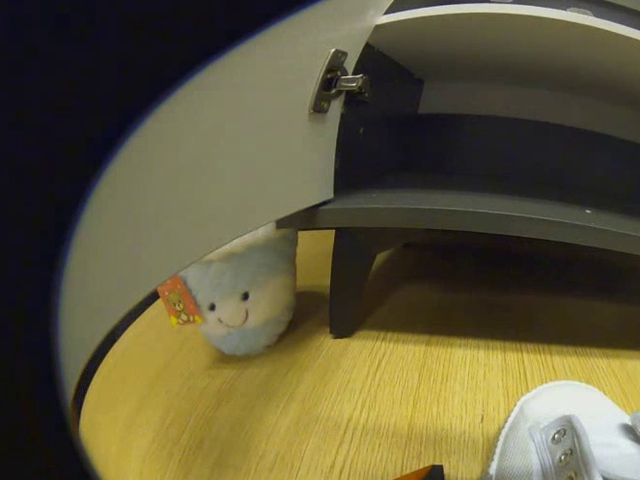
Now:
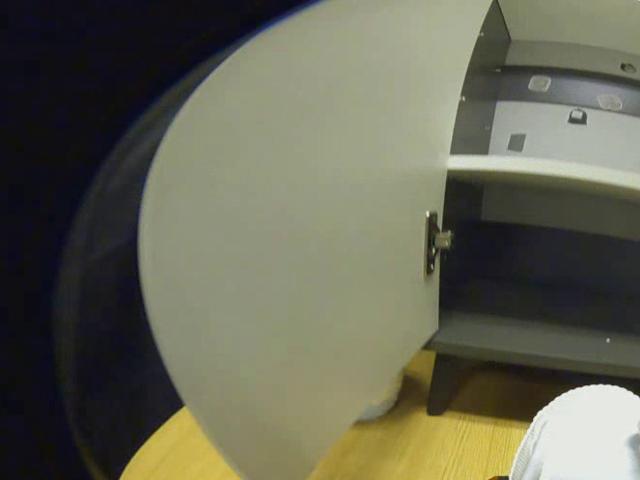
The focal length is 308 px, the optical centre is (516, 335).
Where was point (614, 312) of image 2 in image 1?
[587, 199]
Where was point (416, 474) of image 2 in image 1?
[307, 429]
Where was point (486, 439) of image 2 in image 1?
[415, 367]
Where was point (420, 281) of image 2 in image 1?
[303, 118]
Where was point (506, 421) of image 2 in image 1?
[444, 339]
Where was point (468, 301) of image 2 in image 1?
[391, 182]
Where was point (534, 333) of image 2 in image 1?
[480, 200]
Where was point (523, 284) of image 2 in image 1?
[467, 175]
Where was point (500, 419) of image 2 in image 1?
[436, 337]
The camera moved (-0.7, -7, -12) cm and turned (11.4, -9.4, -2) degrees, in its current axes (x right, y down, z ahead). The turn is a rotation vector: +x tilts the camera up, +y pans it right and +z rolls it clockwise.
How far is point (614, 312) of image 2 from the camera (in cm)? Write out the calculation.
In image 1: (587, 199)
Lens distortion: too large to triangulate
Depth by eye ≈ 44.7 cm
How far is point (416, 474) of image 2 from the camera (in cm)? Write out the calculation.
In image 1: (307, 429)
Lens distortion: too large to triangulate
Depth by eye ≈ 28.4 cm
